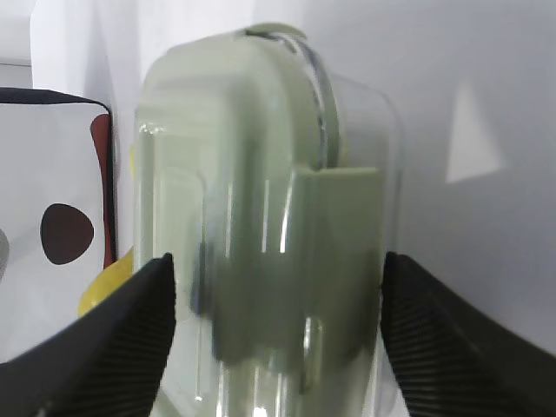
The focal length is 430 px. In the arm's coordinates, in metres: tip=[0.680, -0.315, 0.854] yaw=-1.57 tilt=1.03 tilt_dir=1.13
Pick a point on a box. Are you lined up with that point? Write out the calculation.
Box: at (265, 235)
Where the gripper would land if lowered straight down: (275, 282)
Error right in the picture ~ 0.020 m (measured parallel to the ground, though from here the point appears left of the landing spot)
Error up in the picture ~ 0.018 m
Picture right, in the arm's axes = (cos(yaw), sin(yaw)) = (cos(-1.57), sin(-1.57)) = (0.001, -1.000)
Picture up, in the arm's axes = (-sin(yaw), cos(yaw)) = (1.000, 0.001)
Move = error right * picture right + error up * picture up = 0.020 * (0.001, -1.000) + 0.018 * (1.000, 0.001) = (0.018, -0.020) m
New position = tip + move = (0.680, -0.315) + (0.018, -0.020) = (0.698, -0.335) m
Length of the move = sqrt(0.018**2 + (-0.020)**2) = 0.027 m
Lined up (within 0.02 m)? 0.027 >= 0.02, so no
